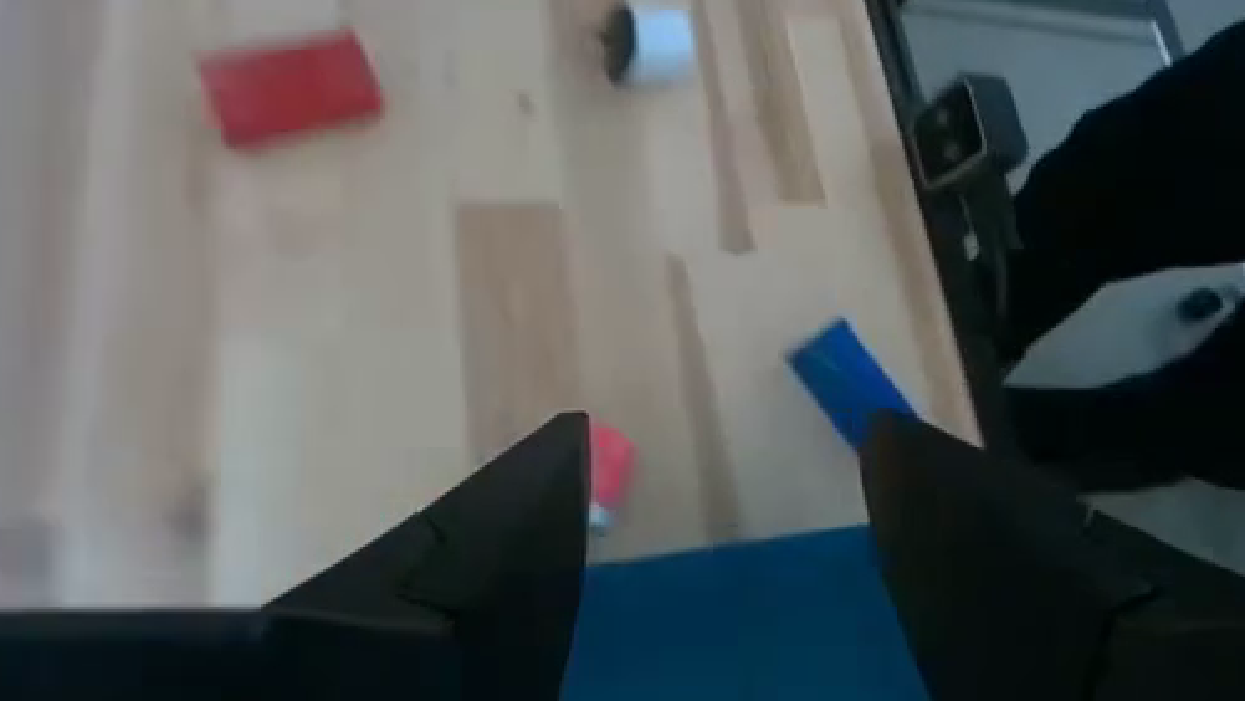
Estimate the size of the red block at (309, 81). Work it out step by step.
Real size ≈ 6.1 cm
Opposite edges: (214, 109), (369, 65)
Size in the image = √((369 - 214)² + (109 - 65)²) = 161 px
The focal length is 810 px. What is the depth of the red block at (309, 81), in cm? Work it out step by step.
Depth = focal length × real size / size in the image = 810 × 6.1 / 161 = 30.7 cm
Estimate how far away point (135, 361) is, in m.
0.283
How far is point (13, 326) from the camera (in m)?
0.275
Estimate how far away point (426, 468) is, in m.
0.301
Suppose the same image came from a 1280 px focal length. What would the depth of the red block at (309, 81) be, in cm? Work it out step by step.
Depth = focal length × real size / size in the image = 1280 × 6.1 / 161 = 48.5 cm
